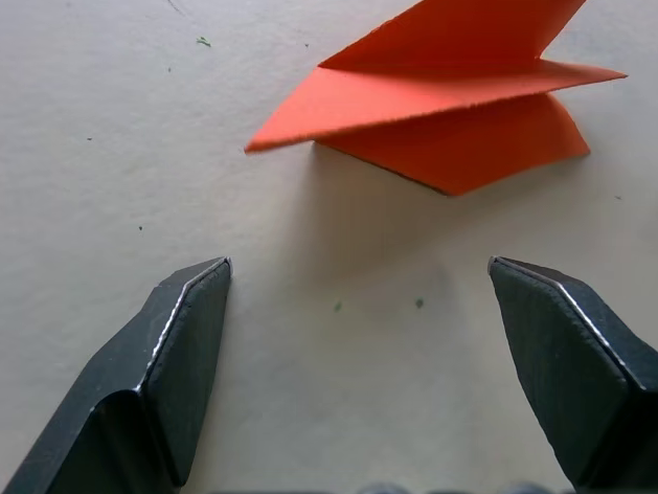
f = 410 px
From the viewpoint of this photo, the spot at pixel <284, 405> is 97 millimetres away.
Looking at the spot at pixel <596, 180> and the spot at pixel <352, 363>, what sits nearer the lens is the spot at pixel <352, 363>.
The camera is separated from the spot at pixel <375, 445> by 98 millimetres.
